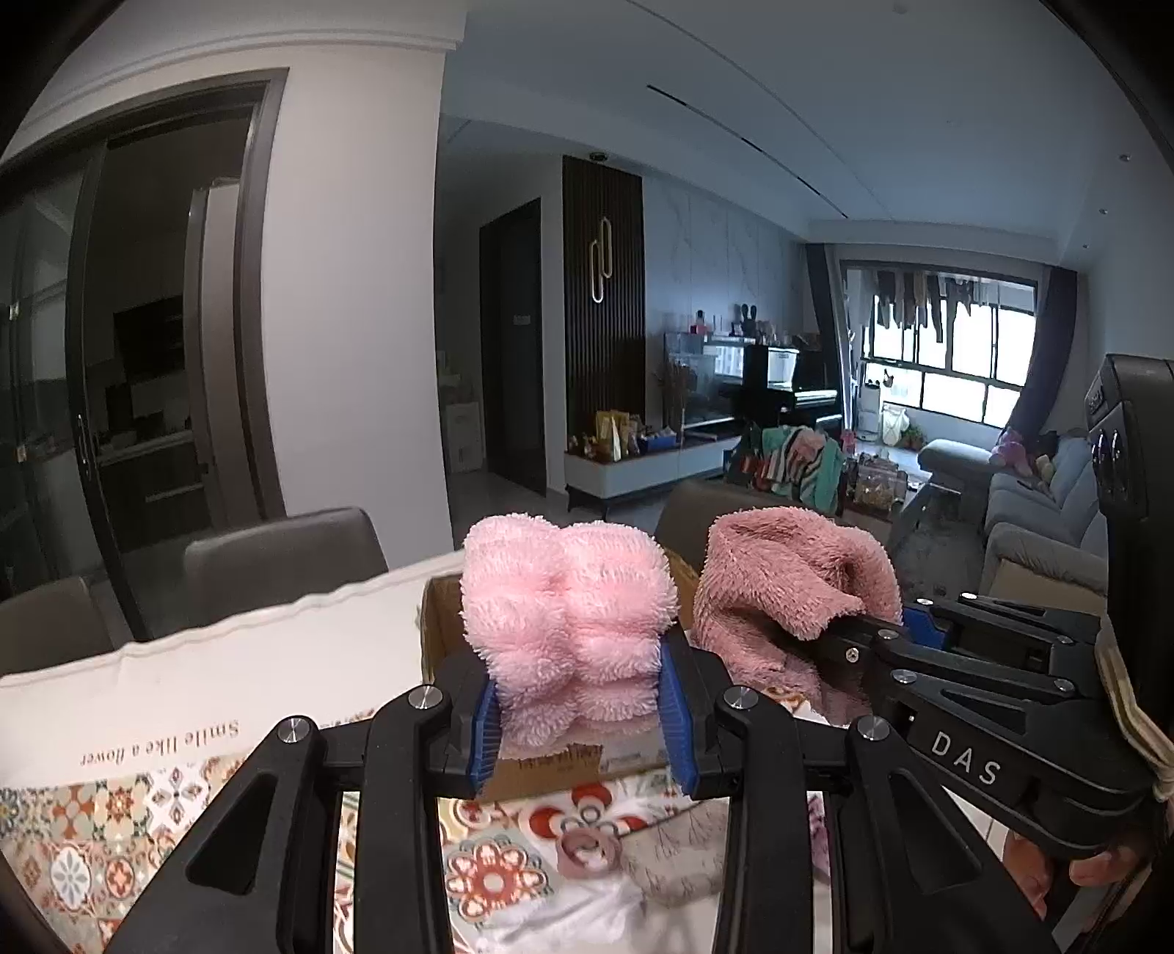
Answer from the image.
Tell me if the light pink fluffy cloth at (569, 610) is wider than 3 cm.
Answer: yep
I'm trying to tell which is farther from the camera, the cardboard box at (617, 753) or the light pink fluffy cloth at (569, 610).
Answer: the cardboard box
